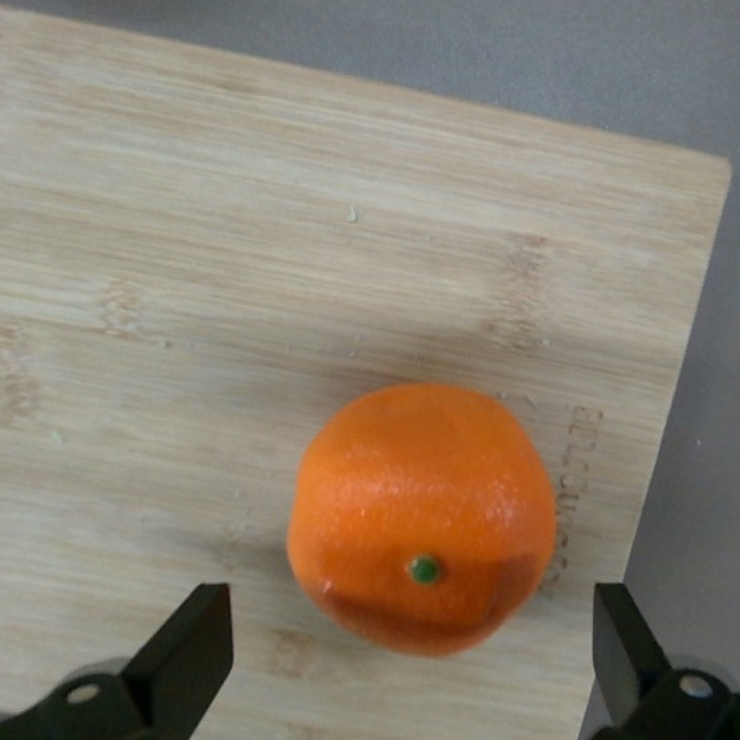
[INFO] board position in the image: 176,293
